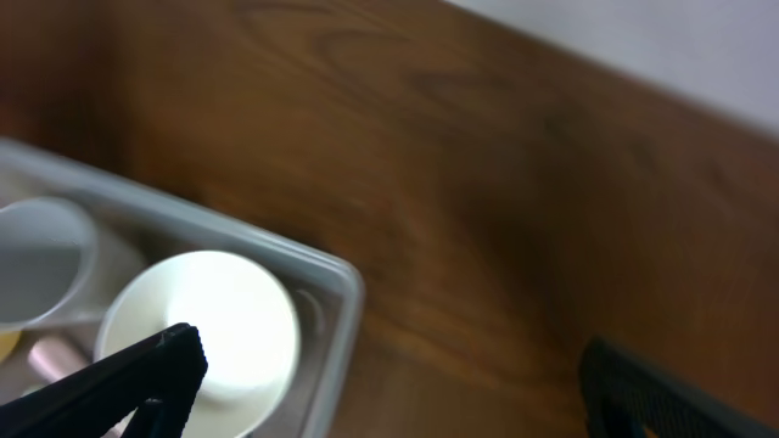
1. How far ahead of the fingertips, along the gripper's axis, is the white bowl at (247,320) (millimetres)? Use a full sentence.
Looking down the gripper's axis, the fingertips are behind the white bowl at (247,320) by 137 millimetres.
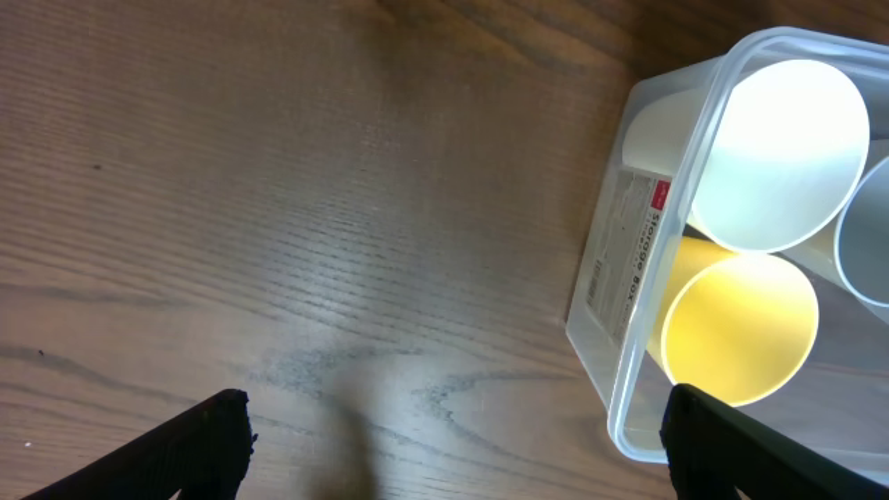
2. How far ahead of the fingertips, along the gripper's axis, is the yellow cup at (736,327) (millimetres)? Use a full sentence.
Looking down the gripper's axis, the fingertips are behind the yellow cup at (736,327) by 122 millimetres.
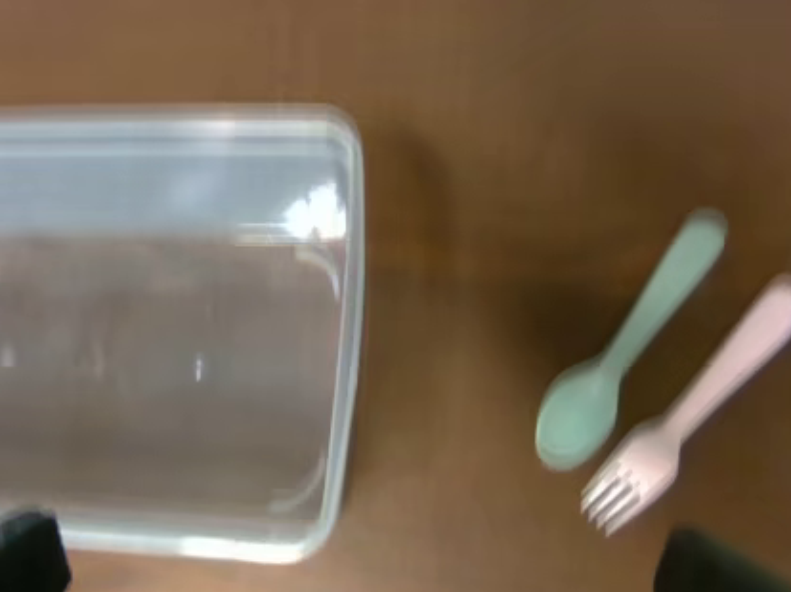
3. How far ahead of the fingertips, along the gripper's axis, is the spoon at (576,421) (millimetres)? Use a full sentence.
Looking down the gripper's axis, the fingertips are behind the spoon at (576,421) by 195 millimetres.
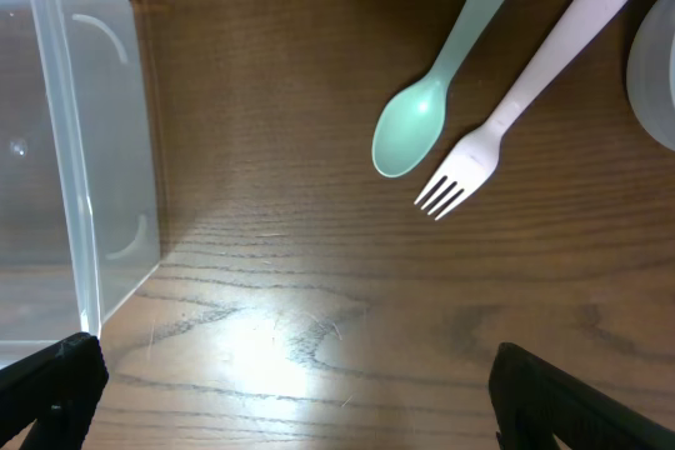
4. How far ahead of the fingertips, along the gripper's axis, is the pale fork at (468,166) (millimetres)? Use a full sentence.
Looking down the gripper's axis, the fingertips are behind the pale fork at (468,166) by 144 millimetres.
